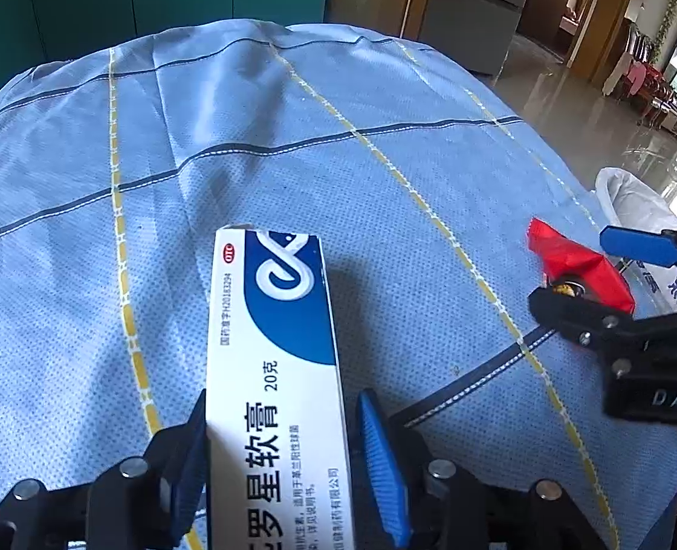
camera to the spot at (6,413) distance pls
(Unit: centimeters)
Maybe 9.3 centimeters.
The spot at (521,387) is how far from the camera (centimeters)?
Roughly 14.5 centimeters from the viewpoint.
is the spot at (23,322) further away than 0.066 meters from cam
yes
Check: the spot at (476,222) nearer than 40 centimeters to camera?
yes
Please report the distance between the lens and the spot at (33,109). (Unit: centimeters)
Its depth is about 21.0 centimeters.
